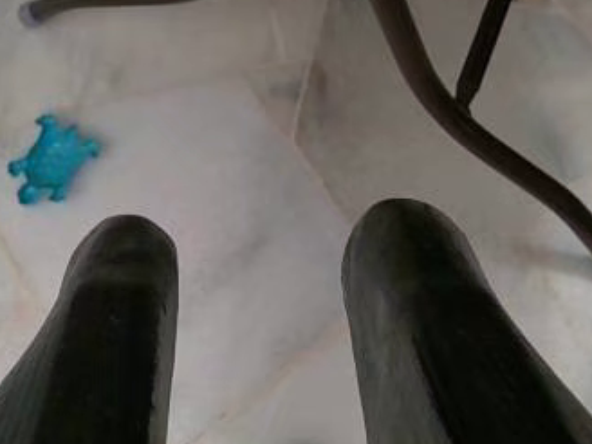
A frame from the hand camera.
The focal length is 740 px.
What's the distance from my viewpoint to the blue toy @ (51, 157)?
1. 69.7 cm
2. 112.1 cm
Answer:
1
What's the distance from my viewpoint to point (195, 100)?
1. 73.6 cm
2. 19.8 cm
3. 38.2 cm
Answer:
1
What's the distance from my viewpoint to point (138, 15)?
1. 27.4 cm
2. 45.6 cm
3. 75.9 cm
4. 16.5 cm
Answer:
3
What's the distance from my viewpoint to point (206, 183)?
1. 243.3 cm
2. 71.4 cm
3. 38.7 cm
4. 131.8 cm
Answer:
2
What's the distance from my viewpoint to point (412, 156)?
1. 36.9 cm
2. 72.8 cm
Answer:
2
